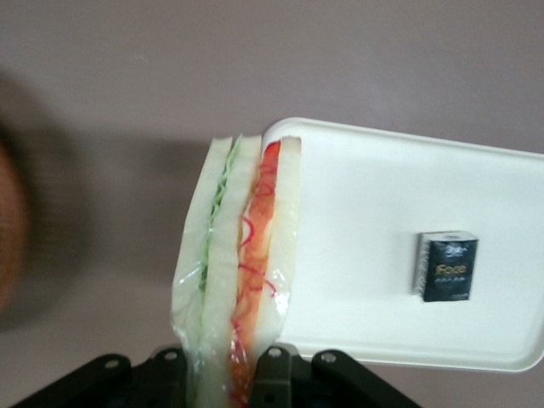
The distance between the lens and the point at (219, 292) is 12 centimetres.
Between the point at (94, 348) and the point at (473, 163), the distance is 46 centimetres.
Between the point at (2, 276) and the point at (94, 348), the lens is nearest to the point at (2, 276).
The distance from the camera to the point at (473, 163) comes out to 34 centimetres.
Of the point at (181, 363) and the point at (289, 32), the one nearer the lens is the point at (181, 363).
